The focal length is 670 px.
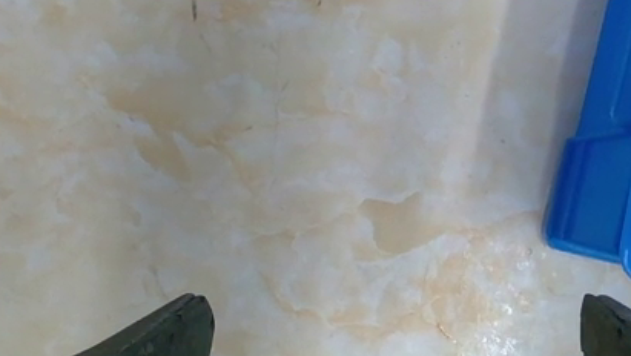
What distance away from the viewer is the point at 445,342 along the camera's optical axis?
0.322 meters

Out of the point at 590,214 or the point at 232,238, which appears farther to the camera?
the point at 232,238

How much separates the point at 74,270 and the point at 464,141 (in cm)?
19.0

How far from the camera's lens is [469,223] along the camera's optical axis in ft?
1.055

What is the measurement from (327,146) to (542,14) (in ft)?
0.411

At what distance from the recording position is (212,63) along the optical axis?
1.018ft

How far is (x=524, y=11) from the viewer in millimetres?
322

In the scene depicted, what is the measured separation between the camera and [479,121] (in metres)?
0.321

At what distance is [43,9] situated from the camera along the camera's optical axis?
304 millimetres

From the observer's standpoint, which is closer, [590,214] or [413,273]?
[590,214]

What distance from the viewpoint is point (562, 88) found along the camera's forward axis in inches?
12.77

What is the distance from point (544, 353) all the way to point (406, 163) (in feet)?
0.402

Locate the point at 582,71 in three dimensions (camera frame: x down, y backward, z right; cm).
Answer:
(-5.4, -32.5, 13.5)

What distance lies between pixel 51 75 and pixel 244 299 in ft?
0.425

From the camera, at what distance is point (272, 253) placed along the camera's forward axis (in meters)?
0.314

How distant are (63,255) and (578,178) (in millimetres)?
238

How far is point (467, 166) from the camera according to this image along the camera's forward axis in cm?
32.1

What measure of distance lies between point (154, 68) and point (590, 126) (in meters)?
0.203

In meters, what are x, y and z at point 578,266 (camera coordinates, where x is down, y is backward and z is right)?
(0.045, -0.327, 0.136)

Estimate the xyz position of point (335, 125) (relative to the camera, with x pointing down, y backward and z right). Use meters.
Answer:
(-0.024, -0.315, 0.010)
